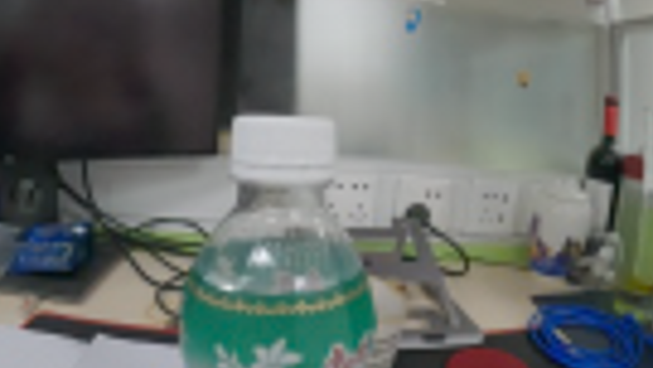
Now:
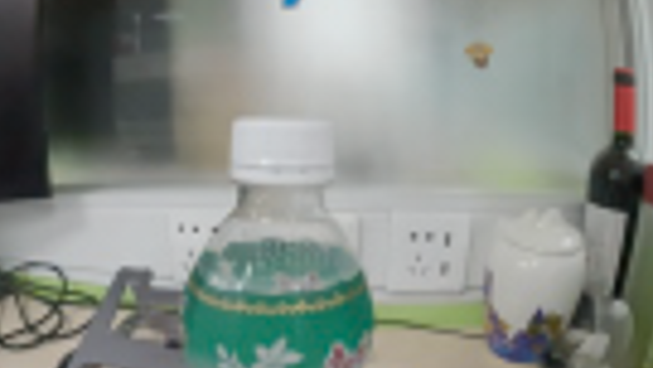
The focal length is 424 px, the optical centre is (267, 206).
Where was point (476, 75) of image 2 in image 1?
[518, 90]
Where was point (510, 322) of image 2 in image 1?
[551, 245]
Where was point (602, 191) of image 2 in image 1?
[596, 171]
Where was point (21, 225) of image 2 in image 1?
[155, 183]
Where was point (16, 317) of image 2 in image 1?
[163, 267]
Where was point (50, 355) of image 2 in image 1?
hidden
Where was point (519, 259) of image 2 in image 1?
[556, 205]
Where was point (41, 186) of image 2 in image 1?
[209, 145]
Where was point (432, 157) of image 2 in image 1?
[490, 144]
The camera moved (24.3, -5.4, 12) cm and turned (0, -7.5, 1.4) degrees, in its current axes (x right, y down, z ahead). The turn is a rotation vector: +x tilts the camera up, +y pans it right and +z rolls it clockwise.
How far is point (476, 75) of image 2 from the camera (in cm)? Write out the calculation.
Same point in image 1: (518, 90)
Lens distortion: too large to triangulate
Estimated depth ≈ 38.4 cm
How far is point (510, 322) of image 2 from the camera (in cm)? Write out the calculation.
Same point in image 1: (551, 245)
Lens distortion: too large to triangulate
Estimated depth ≈ 31.1 cm
